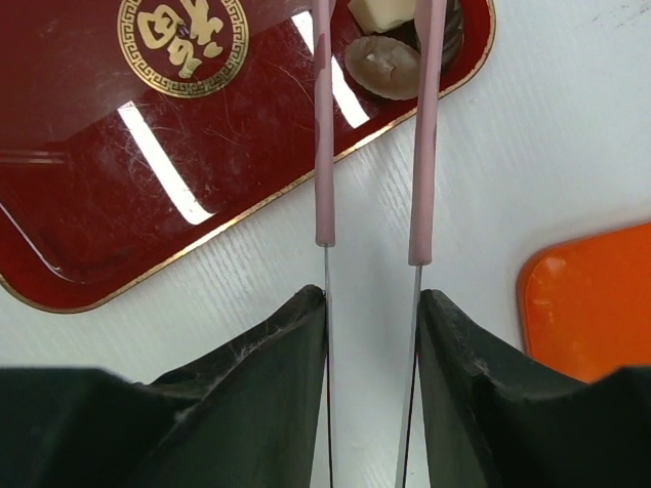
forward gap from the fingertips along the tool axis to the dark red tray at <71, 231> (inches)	2.0
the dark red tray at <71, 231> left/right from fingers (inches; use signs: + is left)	5.5
